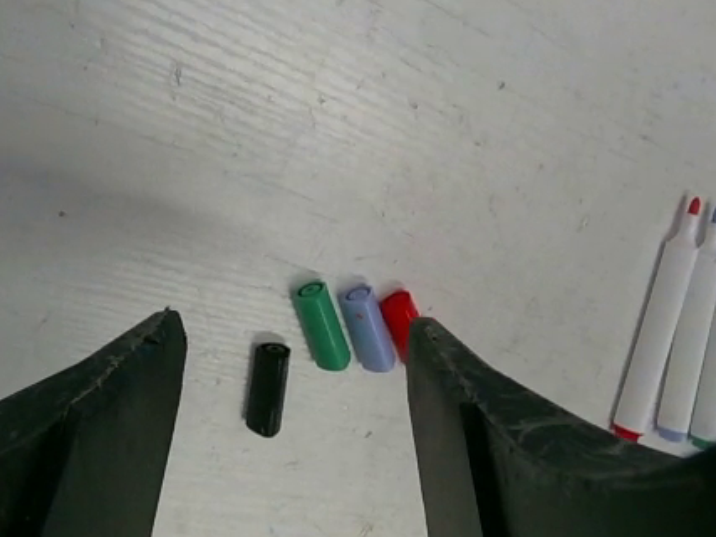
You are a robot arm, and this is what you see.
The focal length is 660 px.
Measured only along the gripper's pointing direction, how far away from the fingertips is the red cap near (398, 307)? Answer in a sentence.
The fingertips would come level with the red cap near (398, 307) after a forward move of 5.2 cm.
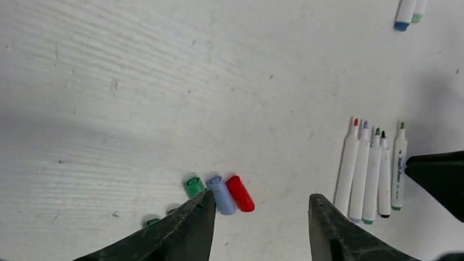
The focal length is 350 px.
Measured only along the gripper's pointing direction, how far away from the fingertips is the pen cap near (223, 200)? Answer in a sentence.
The fingertips would come level with the pen cap near (223, 200) after a forward move of 5.7 cm.
